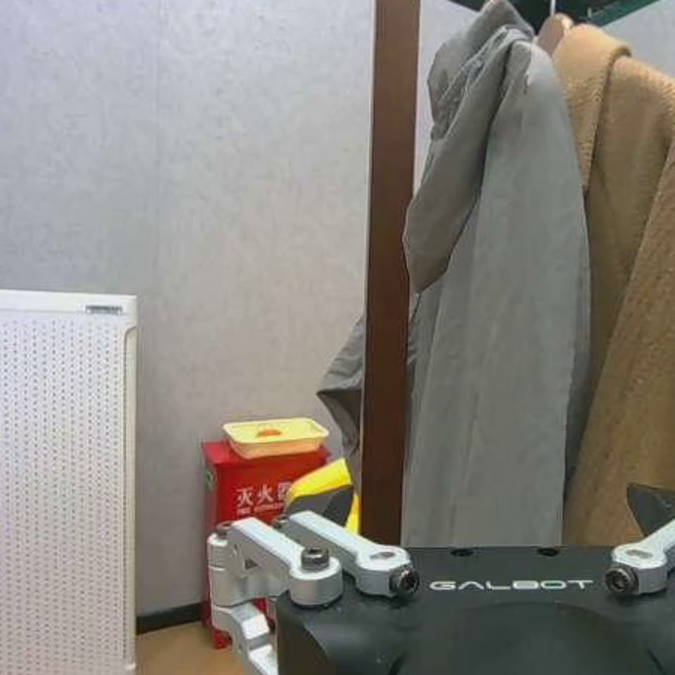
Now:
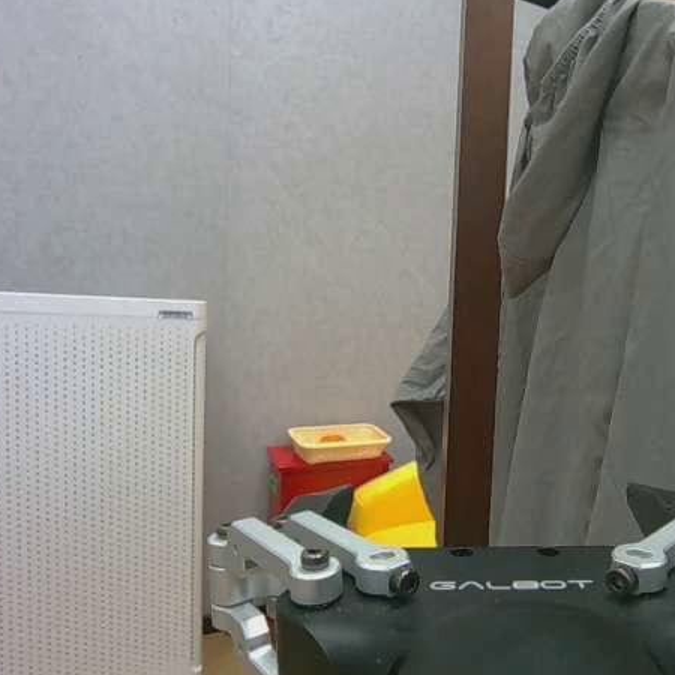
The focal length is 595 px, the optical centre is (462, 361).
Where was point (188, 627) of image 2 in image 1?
[120, 626]
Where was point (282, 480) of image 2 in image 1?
[219, 476]
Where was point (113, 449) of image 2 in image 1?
[38, 446]
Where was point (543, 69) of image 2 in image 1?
[440, 92]
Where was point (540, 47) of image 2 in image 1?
[439, 72]
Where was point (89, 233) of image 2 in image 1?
[8, 225]
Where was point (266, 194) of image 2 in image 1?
[198, 188]
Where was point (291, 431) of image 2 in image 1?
[227, 426]
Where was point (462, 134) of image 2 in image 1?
[375, 144]
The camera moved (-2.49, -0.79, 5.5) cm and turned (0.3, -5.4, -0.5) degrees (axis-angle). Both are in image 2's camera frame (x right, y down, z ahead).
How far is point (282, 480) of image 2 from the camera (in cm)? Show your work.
Match in image 1: (219, 476)
Lens distortion: small
With the camera's turn undone = (219, 476) rotated by (-0.3, 5.4, 0.5) degrees = (281, 474)
Shift in y = 474 - 480 = -6 px, too small to triangulate
Estimated depth ~ 168.1 cm
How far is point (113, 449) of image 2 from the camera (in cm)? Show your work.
Match in image 1: (38, 446)
Lens distortion: small
With the camera's turn undone = (38, 446) rotated by (-0.3, 5.4, 0.5) degrees = (117, 441)
Shift in y = 441 - 449 = -8 px, too small to triangulate
Estimated depth ~ 127.4 cm
